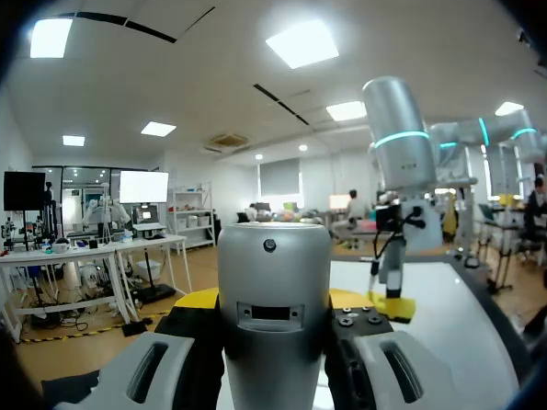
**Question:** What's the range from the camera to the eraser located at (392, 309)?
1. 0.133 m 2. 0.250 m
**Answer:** 2

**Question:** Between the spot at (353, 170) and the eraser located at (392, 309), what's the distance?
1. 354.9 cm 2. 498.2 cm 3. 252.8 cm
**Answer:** 2

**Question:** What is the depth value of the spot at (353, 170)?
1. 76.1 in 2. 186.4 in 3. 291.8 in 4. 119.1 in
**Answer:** 2

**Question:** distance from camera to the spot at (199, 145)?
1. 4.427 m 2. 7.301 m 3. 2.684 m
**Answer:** 1

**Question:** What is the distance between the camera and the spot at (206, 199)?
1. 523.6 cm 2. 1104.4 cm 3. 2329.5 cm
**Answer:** 1

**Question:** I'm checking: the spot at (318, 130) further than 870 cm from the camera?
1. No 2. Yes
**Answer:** 1

